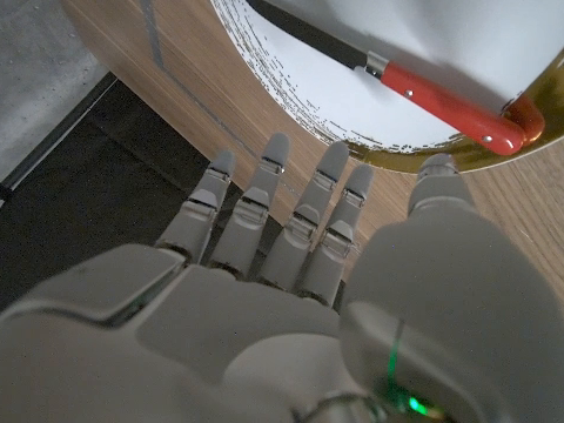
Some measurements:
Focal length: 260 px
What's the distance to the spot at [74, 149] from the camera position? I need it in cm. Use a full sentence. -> The spot at [74, 149] is at a depth of 63 centimetres.
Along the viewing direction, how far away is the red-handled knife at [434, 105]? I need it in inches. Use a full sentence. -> The red-handled knife at [434, 105] sits 6 inches from the camera.
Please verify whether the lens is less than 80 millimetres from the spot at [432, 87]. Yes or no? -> no
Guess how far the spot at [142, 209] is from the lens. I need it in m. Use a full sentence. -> The spot at [142, 209] sits 0.65 metres from the camera.
